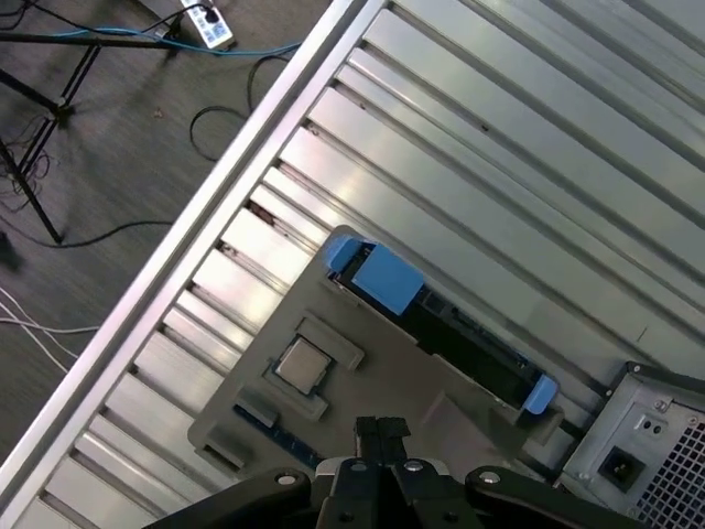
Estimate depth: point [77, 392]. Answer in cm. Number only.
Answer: 34.4
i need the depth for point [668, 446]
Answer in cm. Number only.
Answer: 28.4
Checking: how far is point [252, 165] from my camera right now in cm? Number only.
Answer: 35.0
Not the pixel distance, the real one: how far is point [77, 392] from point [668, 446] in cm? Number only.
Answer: 43.0
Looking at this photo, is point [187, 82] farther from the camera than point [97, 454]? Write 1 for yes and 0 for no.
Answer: 1
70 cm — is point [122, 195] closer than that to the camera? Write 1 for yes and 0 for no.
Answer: 0
